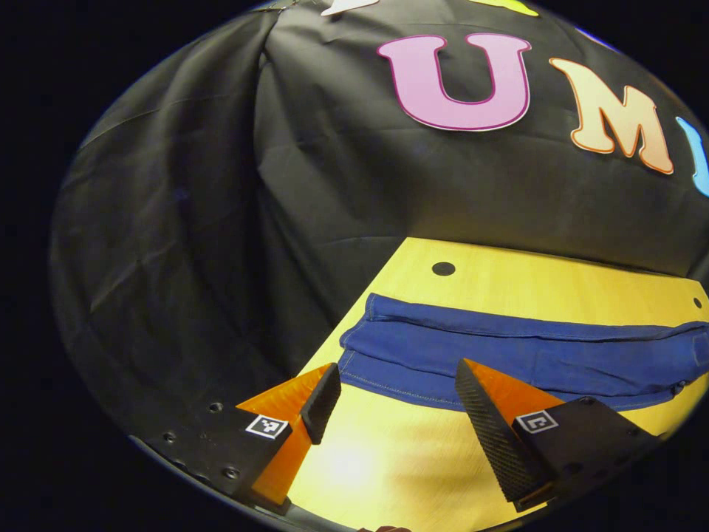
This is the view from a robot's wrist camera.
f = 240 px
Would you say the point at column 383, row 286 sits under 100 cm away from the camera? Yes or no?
Yes.
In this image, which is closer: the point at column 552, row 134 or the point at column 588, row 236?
The point at column 552, row 134.
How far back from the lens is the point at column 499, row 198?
Roughly 45 cm.
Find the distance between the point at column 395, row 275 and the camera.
Roughly 55 cm.
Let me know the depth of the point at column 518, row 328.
Roughly 30 cm.
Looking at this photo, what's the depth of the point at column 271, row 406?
Roughly 9 cm.
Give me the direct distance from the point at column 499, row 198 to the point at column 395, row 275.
Roughly 33 cm.
